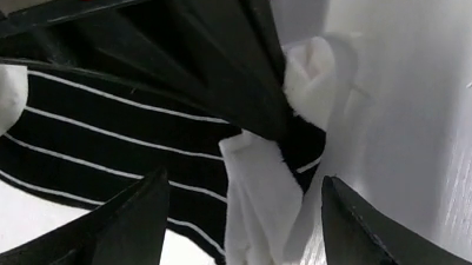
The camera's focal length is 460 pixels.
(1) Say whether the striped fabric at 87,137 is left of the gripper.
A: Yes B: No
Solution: A
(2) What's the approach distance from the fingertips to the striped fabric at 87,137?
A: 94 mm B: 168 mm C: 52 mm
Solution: C
